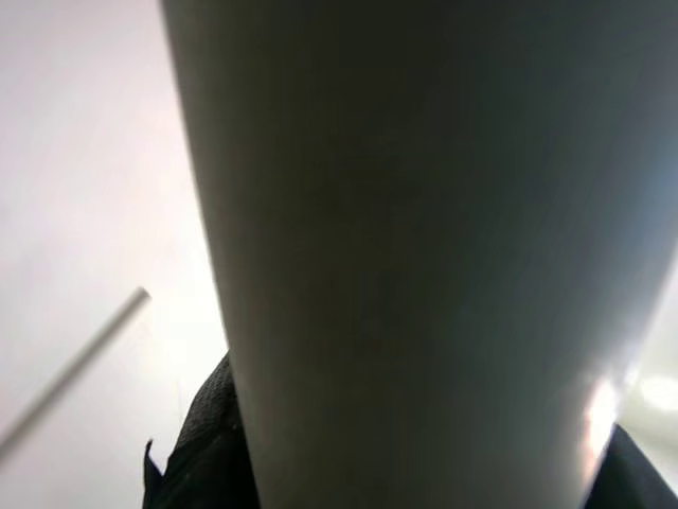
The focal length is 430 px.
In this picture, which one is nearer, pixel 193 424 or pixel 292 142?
pixel 292 142

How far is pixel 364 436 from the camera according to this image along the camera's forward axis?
5.5 cm

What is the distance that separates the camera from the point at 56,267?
0.745 metres

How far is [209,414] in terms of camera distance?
0.230 feet

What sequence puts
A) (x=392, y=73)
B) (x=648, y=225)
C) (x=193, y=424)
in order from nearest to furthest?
(x=392, y=73), (x=193, y=424), (x=648, y=225)

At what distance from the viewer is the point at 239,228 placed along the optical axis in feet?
0.169

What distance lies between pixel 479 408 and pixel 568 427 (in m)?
0.018

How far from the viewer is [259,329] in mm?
55

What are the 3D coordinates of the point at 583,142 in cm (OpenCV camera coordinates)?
(2.8, -1.3, 4.9)

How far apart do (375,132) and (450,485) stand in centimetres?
4.7

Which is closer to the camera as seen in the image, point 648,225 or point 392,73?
point 392,73

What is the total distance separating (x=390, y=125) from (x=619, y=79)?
0.088ft

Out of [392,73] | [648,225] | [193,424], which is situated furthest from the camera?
[648,225]

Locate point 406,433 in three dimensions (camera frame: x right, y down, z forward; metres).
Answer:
(0.008, 0.022, 0.055)

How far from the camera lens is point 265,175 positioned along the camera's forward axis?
0.048m

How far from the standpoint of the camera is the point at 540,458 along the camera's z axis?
6.3 cm

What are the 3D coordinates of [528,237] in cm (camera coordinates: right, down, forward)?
(2.2, -0.2, 5.2)

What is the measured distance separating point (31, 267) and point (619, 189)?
0.871 metres

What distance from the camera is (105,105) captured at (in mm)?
753

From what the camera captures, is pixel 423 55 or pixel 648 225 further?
pixel 648 225

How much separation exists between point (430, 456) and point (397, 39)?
0.050 m

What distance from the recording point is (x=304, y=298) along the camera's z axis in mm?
50
